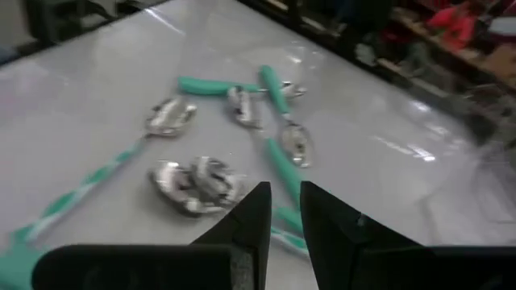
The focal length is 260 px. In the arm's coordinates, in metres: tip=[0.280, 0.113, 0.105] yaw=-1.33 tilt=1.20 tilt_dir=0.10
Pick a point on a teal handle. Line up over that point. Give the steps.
Teal handle: pixel (271, 80)
Where the gripper would land: (215, 284)
Error right in the picture: about 0.042 m
Error up in the picture: about 0.278 m
Picture right, in the arm's axes = (cos(yaw), sin(yaw)) = (cos(-1.33), sin(-1.33)) = (0.238, -0.971)
Picture up, in the arm's axes = (-sin(yaw), cos(yaw)) = (0.971, 0.238)
Move = error right * picture right + error up * picture up = 0.042 * (0.238, -0.971) + 0.278 * (0.971, 0.238) = (0.280, 0.025) m
Goal = tip + move = (0.280, 0.113) + (0.280, 0.025) = (0.560, 0.138) m
Length of the move = sqrt(0.280^2 + 0.025^2) = 0.281 m
Lined up already (within 0.02 m)? 0.281 >= 0.02, so no
